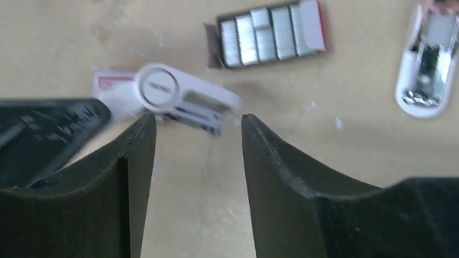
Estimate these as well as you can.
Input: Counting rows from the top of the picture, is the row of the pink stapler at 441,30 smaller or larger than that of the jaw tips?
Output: Smaller
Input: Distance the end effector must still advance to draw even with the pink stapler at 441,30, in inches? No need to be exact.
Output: ~2in
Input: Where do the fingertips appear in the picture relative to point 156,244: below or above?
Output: Above
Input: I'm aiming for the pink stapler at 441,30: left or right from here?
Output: Right
